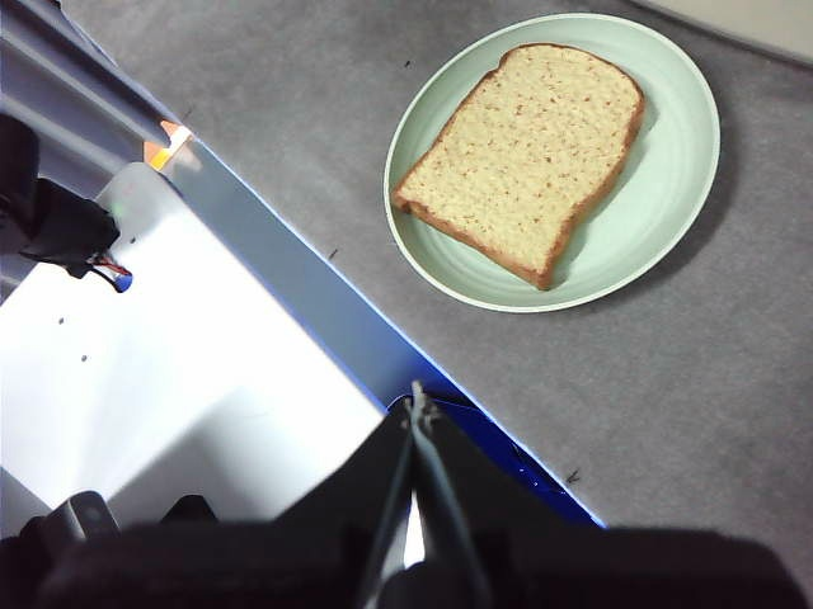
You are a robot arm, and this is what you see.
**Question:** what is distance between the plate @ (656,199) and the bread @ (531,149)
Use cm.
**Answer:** 7.8 cm.

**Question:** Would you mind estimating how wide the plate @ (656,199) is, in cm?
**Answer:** 19.8 cm.

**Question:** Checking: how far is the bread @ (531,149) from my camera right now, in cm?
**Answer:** 35.1 cm.

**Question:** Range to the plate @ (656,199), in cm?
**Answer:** 33.1 cm.

